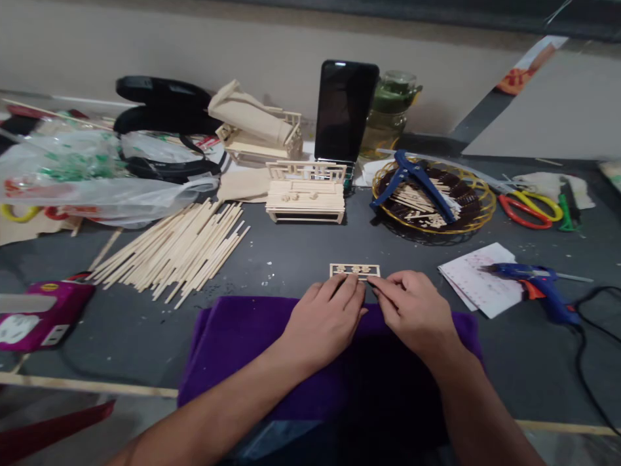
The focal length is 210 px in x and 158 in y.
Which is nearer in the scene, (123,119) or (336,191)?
(336,191)

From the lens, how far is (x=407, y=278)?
0.259 m

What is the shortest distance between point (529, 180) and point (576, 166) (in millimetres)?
215

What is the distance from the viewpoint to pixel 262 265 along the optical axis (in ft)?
1.083

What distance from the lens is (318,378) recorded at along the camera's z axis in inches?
9.12

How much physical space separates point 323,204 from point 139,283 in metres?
0.309

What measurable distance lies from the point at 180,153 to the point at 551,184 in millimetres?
745

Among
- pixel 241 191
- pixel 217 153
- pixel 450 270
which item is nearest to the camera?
pixel 450 270

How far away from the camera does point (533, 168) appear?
1.496ft

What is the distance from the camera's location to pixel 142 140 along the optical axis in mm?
427

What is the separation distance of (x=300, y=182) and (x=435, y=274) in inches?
11.62

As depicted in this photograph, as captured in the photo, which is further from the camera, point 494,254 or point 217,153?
point 217,153

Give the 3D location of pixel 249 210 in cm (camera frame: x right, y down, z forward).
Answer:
(-10.8, -5.4, 38.4)

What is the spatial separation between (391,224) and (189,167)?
37.0 cm

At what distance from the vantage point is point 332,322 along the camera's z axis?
23.1cm

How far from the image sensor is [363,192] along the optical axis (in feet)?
1.315

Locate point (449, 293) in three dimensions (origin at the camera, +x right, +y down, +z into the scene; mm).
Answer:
(213, 123, 297)

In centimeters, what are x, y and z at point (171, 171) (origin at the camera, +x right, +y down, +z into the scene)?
(-22.6, -13.3, 36.1)

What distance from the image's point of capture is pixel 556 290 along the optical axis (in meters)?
0.270

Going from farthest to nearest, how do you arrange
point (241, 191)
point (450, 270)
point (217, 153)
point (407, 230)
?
point (217, 153) → point (241, 191) → point (407, 230) → point (450, 270)

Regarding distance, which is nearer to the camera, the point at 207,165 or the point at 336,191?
the point at 336,191

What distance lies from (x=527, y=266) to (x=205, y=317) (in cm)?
47.7

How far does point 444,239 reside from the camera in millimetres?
346
